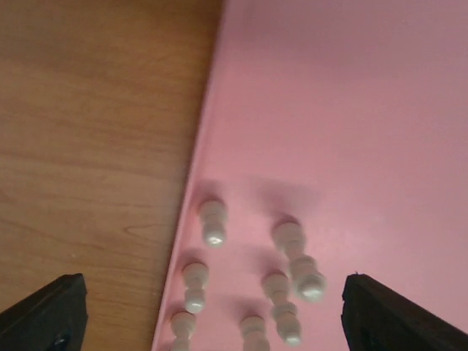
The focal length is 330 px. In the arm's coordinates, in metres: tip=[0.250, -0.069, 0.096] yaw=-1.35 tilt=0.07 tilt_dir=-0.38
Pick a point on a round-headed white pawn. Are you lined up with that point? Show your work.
Round-headed white pawn: at (212, 211)
Going straight down, the gripper lands at: (208, 183)
Gap right in the picture ≈ 0.001 m
Gap up in the picture ≈ -0.013 m
Picture right, in the arm's axes = (cos(yaw), sin(yaw)) = (cos(-1.35), sin(-1.35)) = (0.219, -0.976)
Picture up, in the arm's axes = (-sin(yaw), cos(yaw)) = (0.976, 0.219)
Move = gap right × picture right + gap up × picture up = 0.001 × (0.219, -0.976) + (-0.013) × (0.976, 0.219) = (-0.012, -0.004) m
Target = tip + move = (0.250, -0.069) + (-0.012, -0.004) = (0.238, -0.073) m
Distance to move = √((-0.012)² + (-0.004)²) = 0.013 m
Lined up (within 0.02 m)? 0.013 < 0.02, so yes
